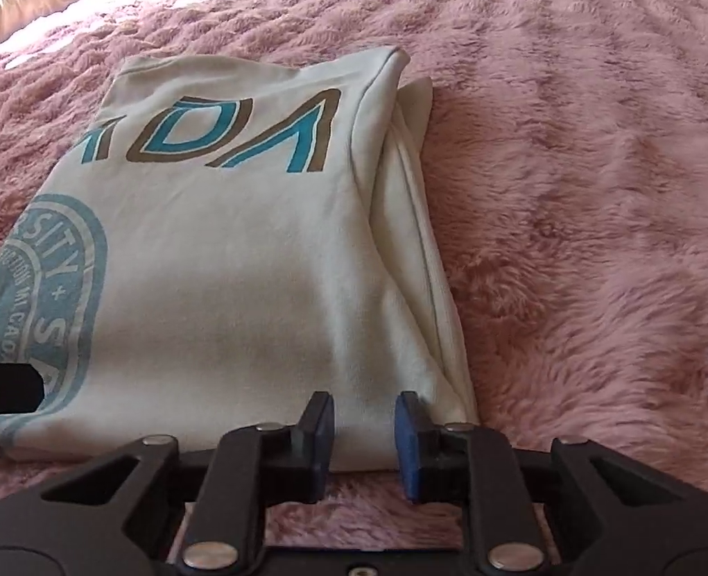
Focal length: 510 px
* **the surface at (659, 2) distance from viewpoint:** 0.561 m.
* **closest to lens, the surface at (234, 175) or the surface at (144, 369):** The surface at (144, 369).
* **the surface at (164, 404) range from camera:** 0.168 m.
* **the surface at (164, 404) / the surface at (529, 398) distance:** 0.121 m.
* **the surface at (122, 218) distance from the surface at (87, 376):** 0.093 m.
* **the surface at (529, 398) depth value:** 0.153 m.
* **the surface at (122, 218) distance from lens:** 0.241 m.
